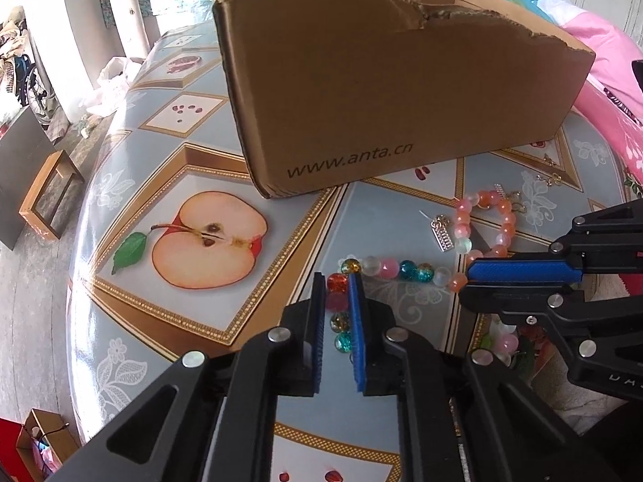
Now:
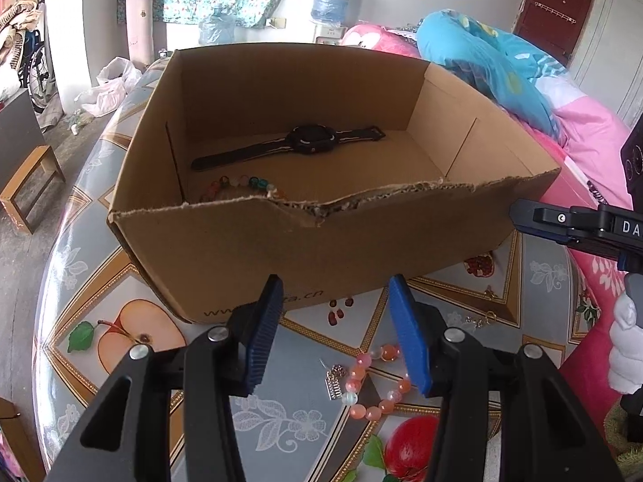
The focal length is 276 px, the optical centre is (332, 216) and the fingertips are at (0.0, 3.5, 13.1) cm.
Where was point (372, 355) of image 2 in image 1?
[470, 200]
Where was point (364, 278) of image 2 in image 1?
[448, 135]
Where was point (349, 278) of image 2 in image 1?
[435, 130]
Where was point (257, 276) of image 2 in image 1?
[356, 111]
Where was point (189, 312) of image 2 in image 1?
[273, 173]
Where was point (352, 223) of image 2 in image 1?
[445, 38]
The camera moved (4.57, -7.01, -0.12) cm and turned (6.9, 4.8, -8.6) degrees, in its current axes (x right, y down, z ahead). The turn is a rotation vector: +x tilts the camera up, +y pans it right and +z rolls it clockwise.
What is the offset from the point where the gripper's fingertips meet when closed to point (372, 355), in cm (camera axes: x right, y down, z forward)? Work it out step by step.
Match in image 1: (470, 200)
Lens distortion: too large to triangulate
Depth ≈ 16.5 cm
Right of the camera ≈ 2.6 cm
Down from the camera ≈ 9.2 cm
From the fingertips = (right, down, depth) - fingertips = (2.6, 9.2, 16.5) - (0.0, 3.5, 13.1) = (2.6, 5.7, 3.4) cm
Would the fingertips close on that exact spot? no
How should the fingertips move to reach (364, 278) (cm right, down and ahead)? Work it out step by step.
Match in image 1: (448, 135)
Lens distortion: too large to triangulate
Depth ≈ 17.3 cm
Right of the camera = (x - centre x) · depth / focal length = (364 - 332) · 17.3 / 276 = 2.0 cm
Down from the camera = (y - centre y) · depth / focal length = (278 - 216) · 17.3 / 276 = 3.9 cm
From the fingertips = (right, down, depth) - fingertips = (2.0, 3.9, 17.3) - (0.0, 3.5, 13.1) = (2.0, 0.4, 4.2) cm
Would the fingertips close on that exact spot? no
